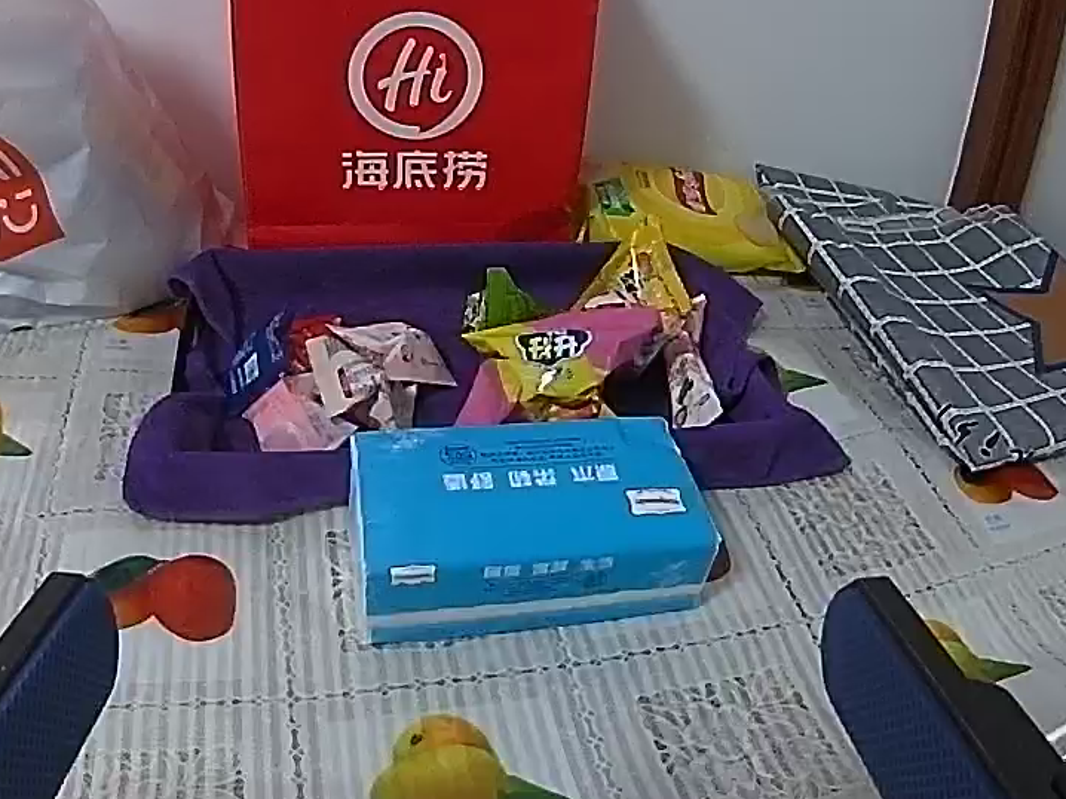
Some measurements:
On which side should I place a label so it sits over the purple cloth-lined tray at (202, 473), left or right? Left
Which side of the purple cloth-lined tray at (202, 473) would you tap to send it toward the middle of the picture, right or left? Left
